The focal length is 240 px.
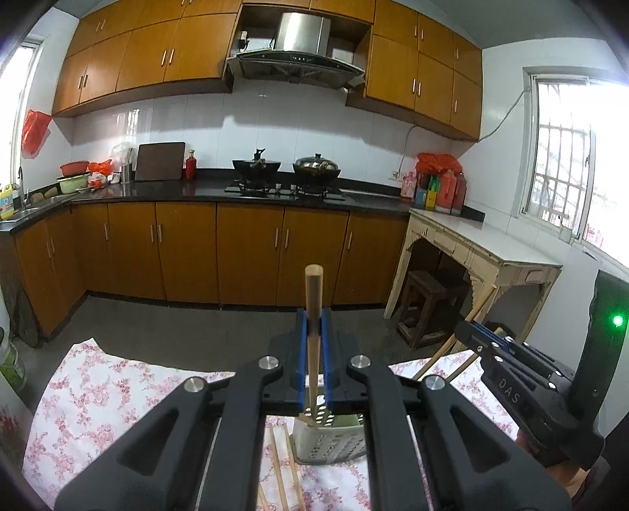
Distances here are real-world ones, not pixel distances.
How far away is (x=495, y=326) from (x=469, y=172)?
51.82 inches

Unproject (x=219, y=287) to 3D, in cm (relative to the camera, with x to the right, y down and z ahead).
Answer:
(-59.9, 19.6, 144.5)

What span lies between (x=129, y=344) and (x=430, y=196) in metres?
2.421

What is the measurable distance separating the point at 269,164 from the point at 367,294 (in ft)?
3.616

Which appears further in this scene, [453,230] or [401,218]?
[401,218]

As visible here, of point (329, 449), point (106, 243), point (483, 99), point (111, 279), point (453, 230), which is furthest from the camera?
point (483, 99)

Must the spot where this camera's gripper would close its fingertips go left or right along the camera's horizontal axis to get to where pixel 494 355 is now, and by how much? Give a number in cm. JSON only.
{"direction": "right", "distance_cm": 12.5}

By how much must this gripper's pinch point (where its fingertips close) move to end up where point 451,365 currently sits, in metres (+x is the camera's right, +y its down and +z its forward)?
(0.335, 0.230, 0.344)

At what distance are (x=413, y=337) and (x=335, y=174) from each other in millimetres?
1149

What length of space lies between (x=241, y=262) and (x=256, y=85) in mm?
1325

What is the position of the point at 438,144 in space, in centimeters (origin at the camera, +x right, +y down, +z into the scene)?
(118.0, -105.9, 188.2)

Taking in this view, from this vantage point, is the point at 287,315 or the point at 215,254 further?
the point at 287,315

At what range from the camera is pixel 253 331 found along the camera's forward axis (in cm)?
138.1

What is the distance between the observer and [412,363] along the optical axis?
1.591 ft

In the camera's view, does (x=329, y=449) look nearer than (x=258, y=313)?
Yes

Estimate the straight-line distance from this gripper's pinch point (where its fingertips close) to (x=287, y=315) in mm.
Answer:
1509

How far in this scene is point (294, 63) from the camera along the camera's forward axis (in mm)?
1105

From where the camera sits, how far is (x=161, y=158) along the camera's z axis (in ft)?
4.798

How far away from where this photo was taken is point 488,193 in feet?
5.009

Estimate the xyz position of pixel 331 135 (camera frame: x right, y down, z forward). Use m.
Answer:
(0.141, -0.943, 1.716)

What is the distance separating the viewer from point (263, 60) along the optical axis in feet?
3.465

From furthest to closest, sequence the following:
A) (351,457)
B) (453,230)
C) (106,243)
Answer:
1. (106,243)
2. (453,230)
3. (351,457)

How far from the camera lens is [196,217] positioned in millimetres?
1229

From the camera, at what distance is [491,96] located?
127.3 centimetres

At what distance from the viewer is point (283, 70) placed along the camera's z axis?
48.96 inches

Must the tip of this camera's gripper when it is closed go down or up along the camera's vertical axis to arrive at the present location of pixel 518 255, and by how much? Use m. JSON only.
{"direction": "up", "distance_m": 0.039}

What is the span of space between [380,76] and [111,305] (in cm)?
246.3
